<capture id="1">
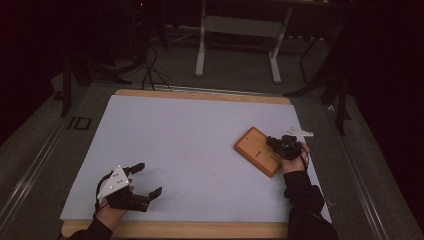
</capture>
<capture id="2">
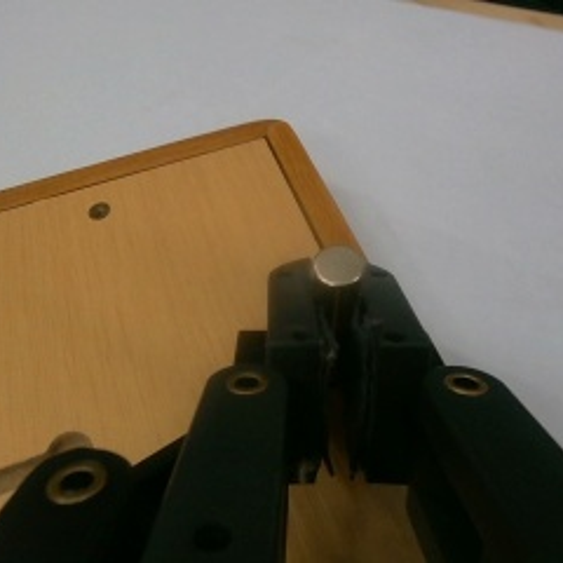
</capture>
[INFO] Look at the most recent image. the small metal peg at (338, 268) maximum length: 1.3 centimetres
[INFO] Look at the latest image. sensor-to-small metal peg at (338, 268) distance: 8.8 centimetres
